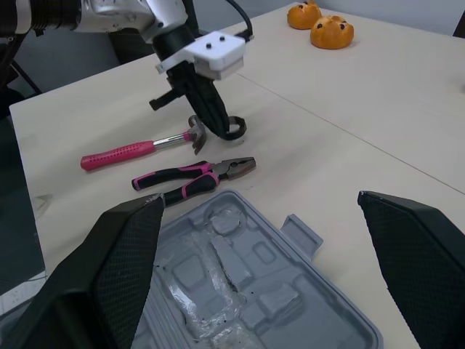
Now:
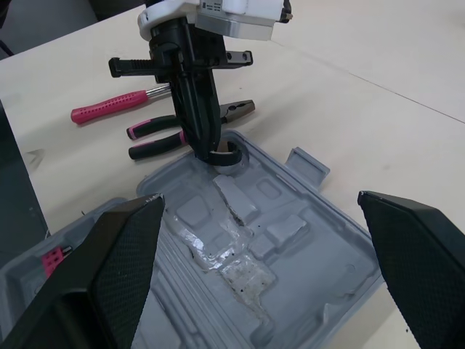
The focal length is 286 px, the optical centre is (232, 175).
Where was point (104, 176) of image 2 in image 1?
hidden
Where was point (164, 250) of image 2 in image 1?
[158, 314]
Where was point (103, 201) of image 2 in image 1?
hidden
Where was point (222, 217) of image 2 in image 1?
[217, 280]
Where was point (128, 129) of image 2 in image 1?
[133, 181]
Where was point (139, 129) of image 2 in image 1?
[144, 181]
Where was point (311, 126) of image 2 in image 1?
[309, 186]
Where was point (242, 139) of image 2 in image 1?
[240, 199]
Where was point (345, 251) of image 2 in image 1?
[336, 325]
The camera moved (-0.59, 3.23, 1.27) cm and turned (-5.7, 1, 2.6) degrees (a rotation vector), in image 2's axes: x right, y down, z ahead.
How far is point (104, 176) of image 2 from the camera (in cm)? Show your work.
Same point in image 1: hidden, so can't triangulate
Depth by eye ≈ 31.7 cm
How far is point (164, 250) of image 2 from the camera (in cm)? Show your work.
Same point in image 1: (158, 314)
Lens distortion: small
Without the rotation = (158, 314) rotated by (5.7, -1, -2.6) degrees = (161, 284)
Disparity in y = 284 - 250 = 34 px
Pixels from centre = 284 - 175 = 109 px
Depth = (focal length × move down - pixels from centre × move ahead) / disparity = (286 × 3.23 - 109 × 1.27) / 34 = (923.78 - 138.43) / 34 = 785.35 / 34 = 23.1 cm
